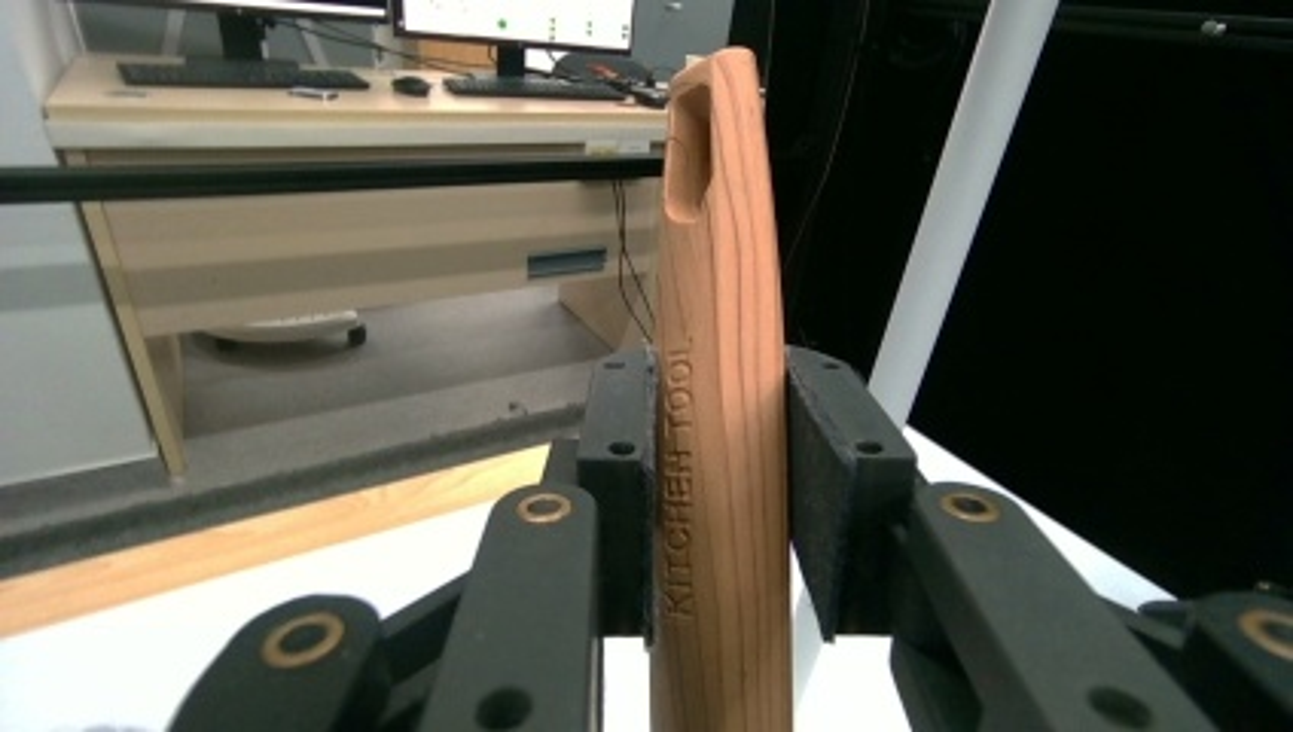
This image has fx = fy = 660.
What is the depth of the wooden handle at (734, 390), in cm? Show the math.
Real span ≈ 1.7 cm
Endpoints: (661, 392), (783, 389)
Span in the image = √((783 − 661)² + (392 − 389)²) = 122 px
Depth = focal length × real span ÷ span in the image = 660 × 1.7 ÷ 122 = 9.2 cm
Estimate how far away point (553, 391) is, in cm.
188.1
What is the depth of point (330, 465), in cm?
151.4
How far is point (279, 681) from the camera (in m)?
0.05
